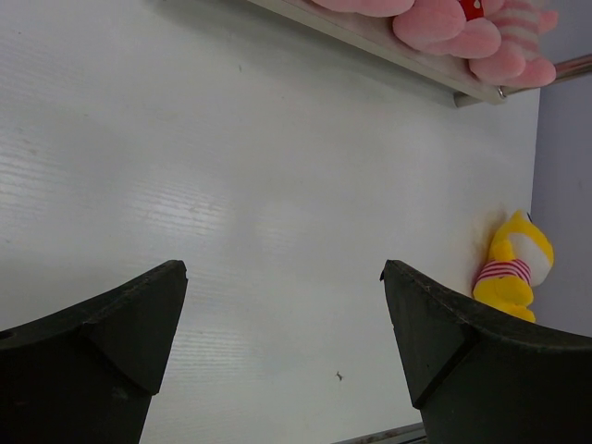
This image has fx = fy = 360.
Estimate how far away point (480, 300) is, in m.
0.57
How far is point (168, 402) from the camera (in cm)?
27.0
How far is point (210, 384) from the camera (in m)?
0.29
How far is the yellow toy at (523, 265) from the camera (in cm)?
54.9
